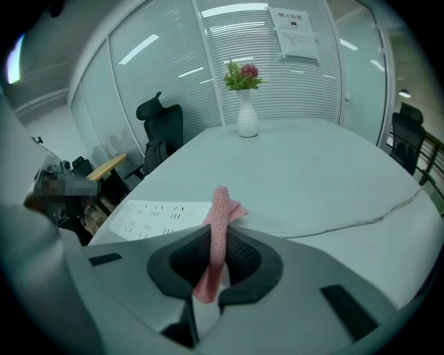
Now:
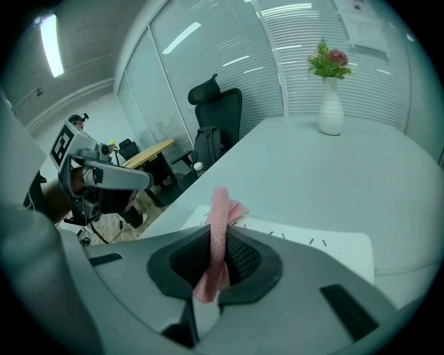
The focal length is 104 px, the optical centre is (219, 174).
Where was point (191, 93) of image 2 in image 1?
[138, 109]
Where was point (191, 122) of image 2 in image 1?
[142, 136]
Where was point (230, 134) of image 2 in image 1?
[176, 146]
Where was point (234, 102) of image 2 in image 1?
[177, 117]
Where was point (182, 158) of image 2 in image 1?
[134, 172]
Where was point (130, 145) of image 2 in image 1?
[84, 163]
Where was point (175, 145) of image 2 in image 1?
[129, 159]
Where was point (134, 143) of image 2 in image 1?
[87, 160]
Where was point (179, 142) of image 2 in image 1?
[131, 157]
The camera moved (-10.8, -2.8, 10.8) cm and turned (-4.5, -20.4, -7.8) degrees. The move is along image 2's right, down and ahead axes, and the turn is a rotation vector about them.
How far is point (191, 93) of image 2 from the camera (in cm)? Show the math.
Match in image 1: (138, 109)
Lens distortion: too large to triangulate
Depth ≈ 75.8 cm
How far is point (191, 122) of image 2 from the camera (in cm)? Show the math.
Match in image 1: (142, 136)
Lens distortion: too large to triangulate
Depth ≈ 117.7 cm
